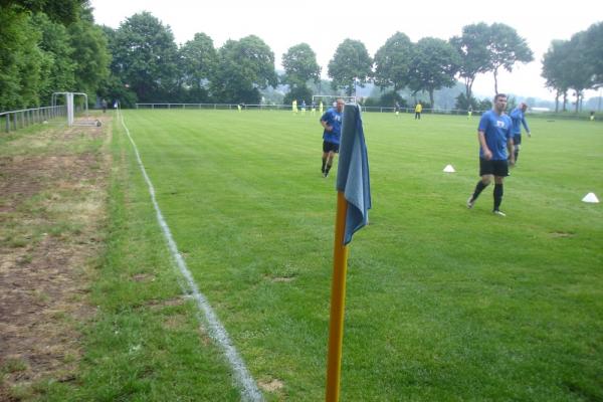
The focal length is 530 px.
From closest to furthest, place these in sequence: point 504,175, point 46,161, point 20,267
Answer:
point 20,267 → point 504,175 → point 46,161

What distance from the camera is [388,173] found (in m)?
15.1

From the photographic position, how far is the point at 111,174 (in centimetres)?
1442

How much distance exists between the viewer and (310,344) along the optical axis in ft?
15.0

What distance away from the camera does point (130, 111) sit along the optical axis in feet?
217

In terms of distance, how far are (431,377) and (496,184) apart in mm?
6733

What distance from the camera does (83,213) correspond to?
31.7 feet

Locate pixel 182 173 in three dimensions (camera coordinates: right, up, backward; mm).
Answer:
(-3257, 756, -14562)

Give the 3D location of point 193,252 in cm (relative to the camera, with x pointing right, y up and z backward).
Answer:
(-146, -70, -720)

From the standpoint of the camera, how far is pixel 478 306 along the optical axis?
5.45m

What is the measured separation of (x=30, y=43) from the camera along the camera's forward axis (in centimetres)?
2955

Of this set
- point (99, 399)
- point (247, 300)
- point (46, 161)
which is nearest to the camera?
point (99, 399)

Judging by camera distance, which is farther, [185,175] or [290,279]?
[185,175]

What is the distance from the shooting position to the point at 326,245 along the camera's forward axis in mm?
7684

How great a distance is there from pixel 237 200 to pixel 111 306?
564 centimetres

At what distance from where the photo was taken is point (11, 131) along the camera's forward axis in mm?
27375

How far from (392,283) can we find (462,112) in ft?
258

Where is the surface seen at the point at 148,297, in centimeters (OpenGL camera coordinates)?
(-161, -102, -560)

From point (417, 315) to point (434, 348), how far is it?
69 centimetres

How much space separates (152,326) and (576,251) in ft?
19.4

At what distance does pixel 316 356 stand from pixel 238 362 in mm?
633

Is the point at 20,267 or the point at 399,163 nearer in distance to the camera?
the point at 20,267
